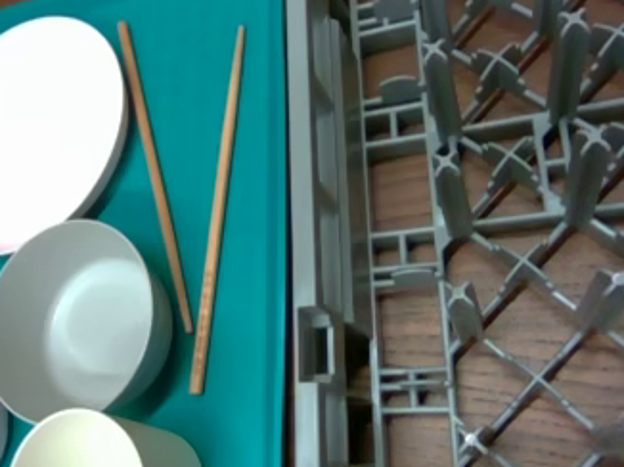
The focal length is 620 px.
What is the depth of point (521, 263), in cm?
27.9
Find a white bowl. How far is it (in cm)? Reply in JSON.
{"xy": [79, 307], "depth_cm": 40.3}
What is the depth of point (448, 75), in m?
0.267
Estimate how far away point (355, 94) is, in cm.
34.0
